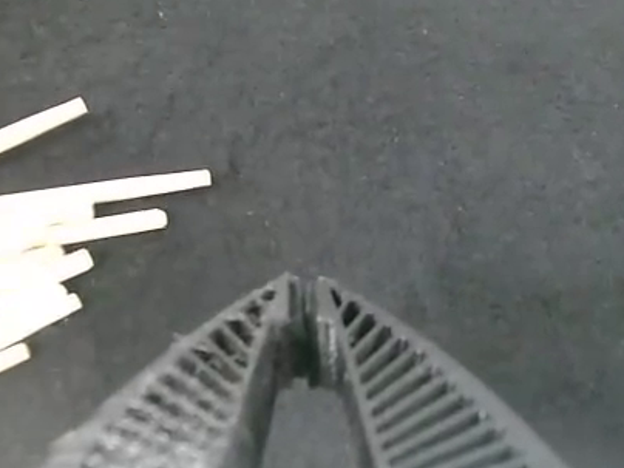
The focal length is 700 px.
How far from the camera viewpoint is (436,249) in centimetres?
19.5

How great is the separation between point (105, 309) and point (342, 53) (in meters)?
0.107

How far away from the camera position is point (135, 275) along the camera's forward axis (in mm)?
200

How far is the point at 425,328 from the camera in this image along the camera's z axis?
0.187m

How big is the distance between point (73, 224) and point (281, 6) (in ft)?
0.322

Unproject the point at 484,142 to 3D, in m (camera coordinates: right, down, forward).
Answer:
(0.052, -0.027, 0.207)

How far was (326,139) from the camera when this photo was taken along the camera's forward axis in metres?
0.213

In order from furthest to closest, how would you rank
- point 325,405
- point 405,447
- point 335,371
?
point 325,405, point 335,371, point 405,447

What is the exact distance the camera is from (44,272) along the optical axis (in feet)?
0.656

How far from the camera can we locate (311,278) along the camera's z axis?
194 millimetres

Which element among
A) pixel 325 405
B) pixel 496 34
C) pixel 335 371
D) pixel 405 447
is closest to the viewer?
pixel 405 447

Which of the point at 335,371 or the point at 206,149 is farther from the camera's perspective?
the point at 206,149

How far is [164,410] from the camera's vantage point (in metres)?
0.100

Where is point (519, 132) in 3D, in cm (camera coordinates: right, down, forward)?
(6.3, -3.1, 20.8)

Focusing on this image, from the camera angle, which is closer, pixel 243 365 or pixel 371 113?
pixel 243 365

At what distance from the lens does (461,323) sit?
0.186 m

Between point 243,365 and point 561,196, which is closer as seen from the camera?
point 243,365

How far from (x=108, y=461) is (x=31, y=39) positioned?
0.187m

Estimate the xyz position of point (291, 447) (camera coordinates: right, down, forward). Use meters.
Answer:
(-0.005, 0.053, 0.178)

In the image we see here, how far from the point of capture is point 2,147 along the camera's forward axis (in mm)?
218

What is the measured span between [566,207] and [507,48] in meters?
0.058

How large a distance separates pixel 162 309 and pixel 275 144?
59 mm
